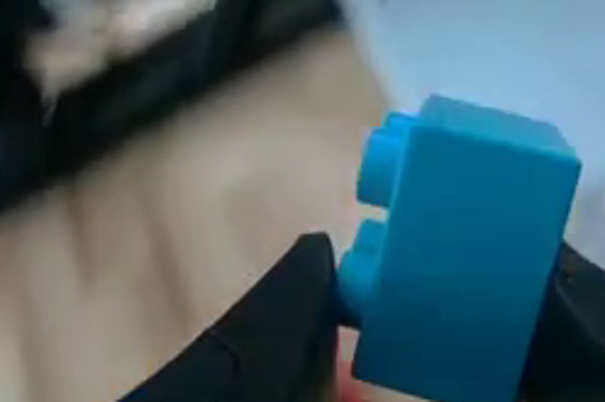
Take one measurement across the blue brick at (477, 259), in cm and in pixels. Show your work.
Real size ≈ 2.4 cm
Edges: (357, 229), (549, 277)
Apparent size = sqrt((549 - 357)^2 + (277 - 229)^2) = 198 px
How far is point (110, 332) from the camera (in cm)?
41.4
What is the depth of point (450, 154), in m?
0.086
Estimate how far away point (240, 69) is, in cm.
51.8
